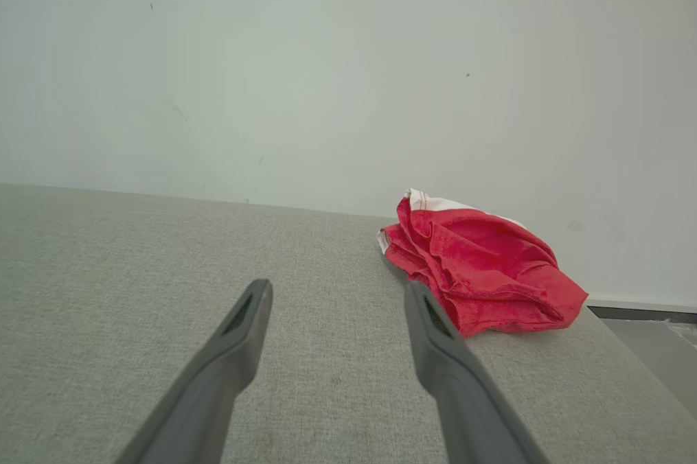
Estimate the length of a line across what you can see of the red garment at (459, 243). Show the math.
Real size ~ 16.2 cm
Endpoints: (409, 192), (542, 329)
Size in pixels = sqrt((542 - 409)**2 + (329 - 192)**2) = 191 px
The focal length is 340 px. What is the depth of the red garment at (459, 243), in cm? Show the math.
Depth = focal length * real size / size in pixels = 340 * 16.2 / 191 = 28.8 cm
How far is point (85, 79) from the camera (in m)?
0.591
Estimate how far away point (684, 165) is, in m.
0.706
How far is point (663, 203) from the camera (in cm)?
75.5
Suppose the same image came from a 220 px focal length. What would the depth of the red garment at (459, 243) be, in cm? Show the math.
Depth = focal length * real size / size in pixels = 220 * 16.2 / 191 = 18.7 cm
